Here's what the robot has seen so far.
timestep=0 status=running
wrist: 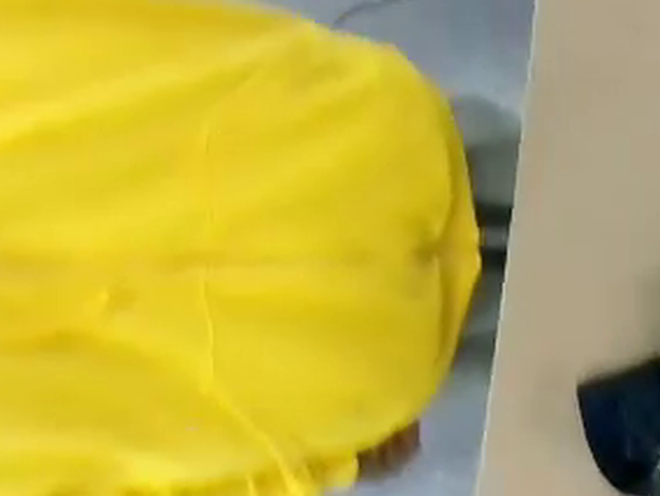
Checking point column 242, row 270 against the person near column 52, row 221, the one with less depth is the person near column 52, row 221.
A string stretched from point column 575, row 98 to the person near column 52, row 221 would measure 38.5 centimetres.
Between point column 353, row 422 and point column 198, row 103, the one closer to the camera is point column 198, row 103.
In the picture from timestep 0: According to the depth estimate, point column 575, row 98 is 60.8 centimetres from the camera.
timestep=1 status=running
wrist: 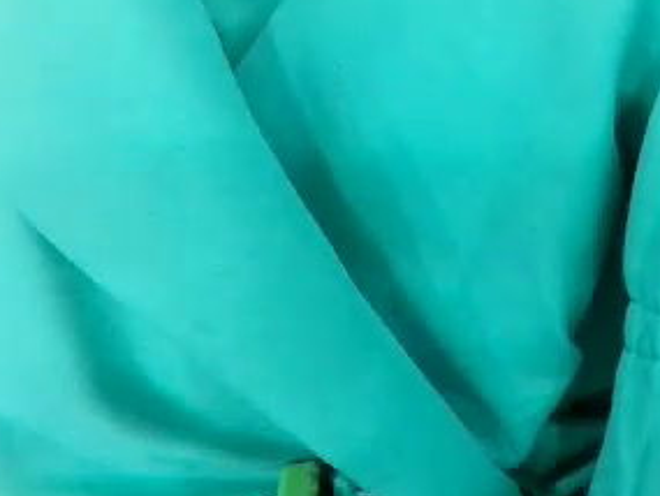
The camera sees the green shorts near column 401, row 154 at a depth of 11.2 centimetres.
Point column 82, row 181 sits 10.9 centimetres from the camera.
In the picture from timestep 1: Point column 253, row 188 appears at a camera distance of 10.9 centimetres.
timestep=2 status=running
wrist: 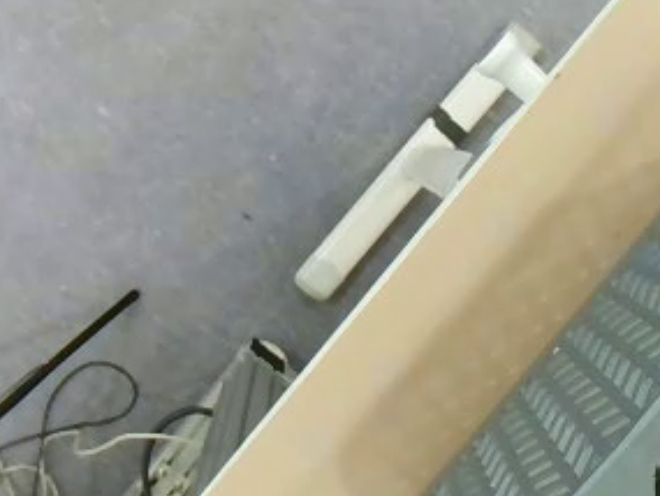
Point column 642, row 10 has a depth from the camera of 37.6 centimetres.
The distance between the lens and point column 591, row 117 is 38.4 centimetres.
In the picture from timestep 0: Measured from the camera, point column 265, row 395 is 61.2 centimetres away.
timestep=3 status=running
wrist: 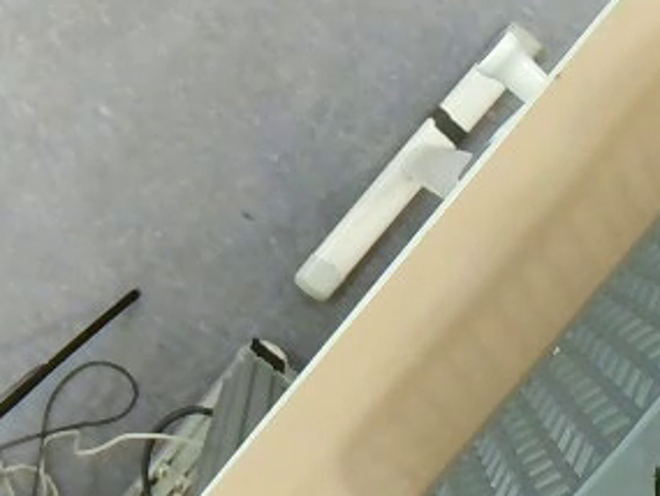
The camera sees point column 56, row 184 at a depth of 125.1 centimetres.
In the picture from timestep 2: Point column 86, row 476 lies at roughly 133.7 centimetres from the camera.
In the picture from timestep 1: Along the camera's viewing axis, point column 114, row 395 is 13.0 centimetres out.
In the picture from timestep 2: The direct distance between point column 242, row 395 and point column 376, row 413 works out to 74.7 centimetres.
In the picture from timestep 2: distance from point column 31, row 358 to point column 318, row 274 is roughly 49.4 centimetres
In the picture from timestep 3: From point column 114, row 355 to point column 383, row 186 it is 50.3 centimetres.
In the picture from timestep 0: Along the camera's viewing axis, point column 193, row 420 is 56.9 centimetres out.
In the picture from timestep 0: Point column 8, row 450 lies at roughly 46.7 centimetres from the camera.
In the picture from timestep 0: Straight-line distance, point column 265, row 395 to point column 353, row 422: 12.1 centimetres.
